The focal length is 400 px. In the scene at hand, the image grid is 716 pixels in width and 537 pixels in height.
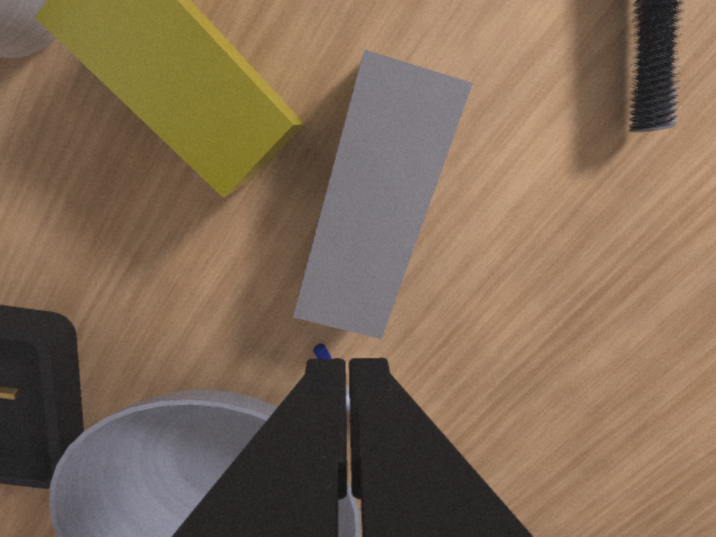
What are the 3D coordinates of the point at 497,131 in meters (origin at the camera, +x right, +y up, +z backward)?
(0.075, 0.074, -0.222)

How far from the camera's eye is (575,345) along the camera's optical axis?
0.269 metres

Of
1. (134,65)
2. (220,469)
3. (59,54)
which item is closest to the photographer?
(134,65)

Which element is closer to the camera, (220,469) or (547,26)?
(547,26)

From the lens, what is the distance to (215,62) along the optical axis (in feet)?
0.500

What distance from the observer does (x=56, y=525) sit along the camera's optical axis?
0.765 ft

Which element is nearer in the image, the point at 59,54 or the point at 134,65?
the point at 134,65

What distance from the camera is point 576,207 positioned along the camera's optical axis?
0.238 m

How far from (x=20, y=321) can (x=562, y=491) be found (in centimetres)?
38.8

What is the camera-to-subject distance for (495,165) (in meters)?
0.228

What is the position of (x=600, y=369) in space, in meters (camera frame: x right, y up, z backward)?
(0.160, -0.067, -0.276)

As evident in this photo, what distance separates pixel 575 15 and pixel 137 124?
0.231 m

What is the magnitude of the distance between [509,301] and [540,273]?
2.5 centimetres

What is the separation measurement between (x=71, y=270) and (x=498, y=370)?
279mm

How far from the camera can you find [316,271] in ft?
0.657

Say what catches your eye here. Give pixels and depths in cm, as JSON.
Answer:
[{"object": "block", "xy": [378, 191], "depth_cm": 18.8}, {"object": "bowl", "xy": [158, 464], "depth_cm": 28.3}]

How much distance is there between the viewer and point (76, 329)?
251 mm

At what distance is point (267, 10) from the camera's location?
198 millimetres
